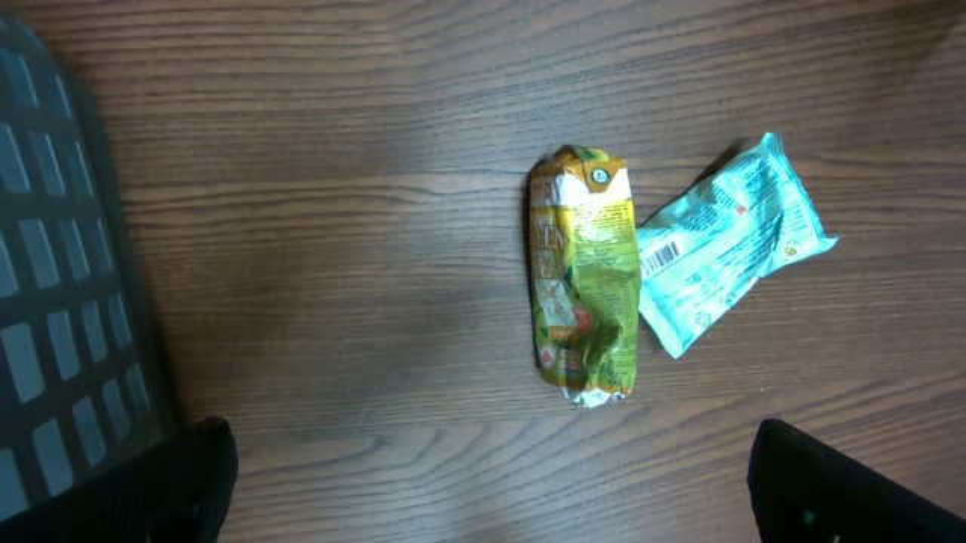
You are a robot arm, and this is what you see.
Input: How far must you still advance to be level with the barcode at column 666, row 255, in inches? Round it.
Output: 8in
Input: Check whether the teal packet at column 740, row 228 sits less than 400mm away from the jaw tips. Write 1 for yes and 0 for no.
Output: 1
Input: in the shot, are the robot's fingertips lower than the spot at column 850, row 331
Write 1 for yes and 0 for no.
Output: 1
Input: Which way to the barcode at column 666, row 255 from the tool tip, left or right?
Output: right
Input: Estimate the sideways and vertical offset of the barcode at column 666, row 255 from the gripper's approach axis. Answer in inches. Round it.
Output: right 4in / down 2in
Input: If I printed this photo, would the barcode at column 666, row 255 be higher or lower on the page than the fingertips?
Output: higher
